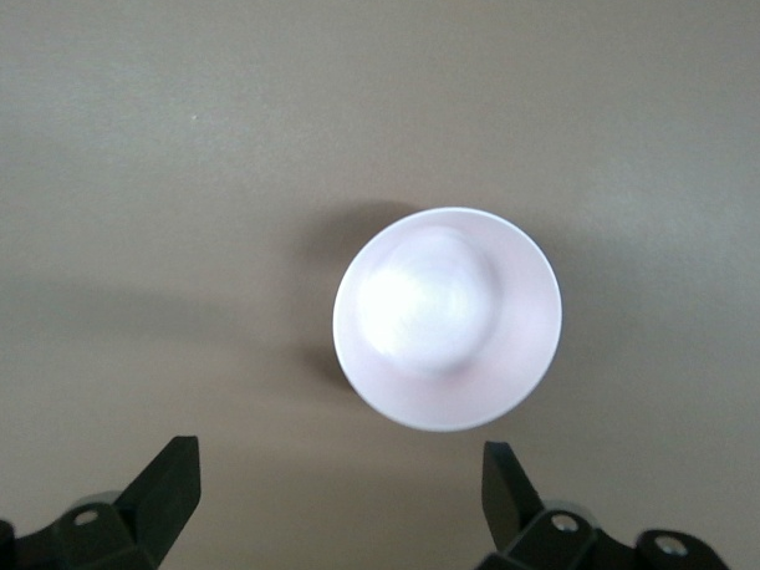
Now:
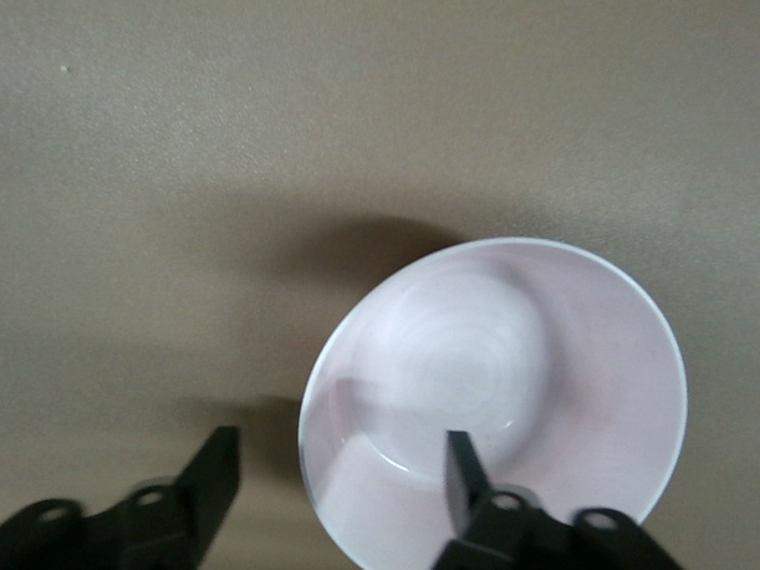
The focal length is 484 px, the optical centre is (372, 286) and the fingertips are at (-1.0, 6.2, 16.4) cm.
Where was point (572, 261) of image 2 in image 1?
[491, 223]
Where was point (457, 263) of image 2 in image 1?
[426, 228]
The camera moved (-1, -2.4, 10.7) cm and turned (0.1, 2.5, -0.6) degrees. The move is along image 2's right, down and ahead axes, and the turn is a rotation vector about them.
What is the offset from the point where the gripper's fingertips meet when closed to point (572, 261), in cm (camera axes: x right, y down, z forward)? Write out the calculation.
Match in image 1: (491, 223)
Lens distortion: small
Without the rotation = (491, 223) rotated by (-0.1, -2.5, 0.6) degrees = (469, 226)
Parallax in x = 469 - 572 = -103 px
Pixels from centre = 469 - 372 = 97 px
Depth = (focal length * move right - pixels from centre * move ahead) / parallax = (484 * (-1) - 97 * 10.7) / (-103) = (-484 - 1037.9) / (-103) = -1521.9 / (-103) = 14.8 cm
Right of the camera = (x - centre x) * depth / focal length = (572 - 372) * 14.8 / 484 = 6.1 cm
Down from the camera = (y - centre y) * depth / focal length = (261 - 286) * 14.8 / 484 = -0.8 cm
From the fingertips = (right, down, depth) - fingertips = (6.1, -0.8, 14.8) - (-1.0, 6.2, 16.4) = (7.1, -7.0, -1.6) cm
Would closing now pinch that exact spot? no
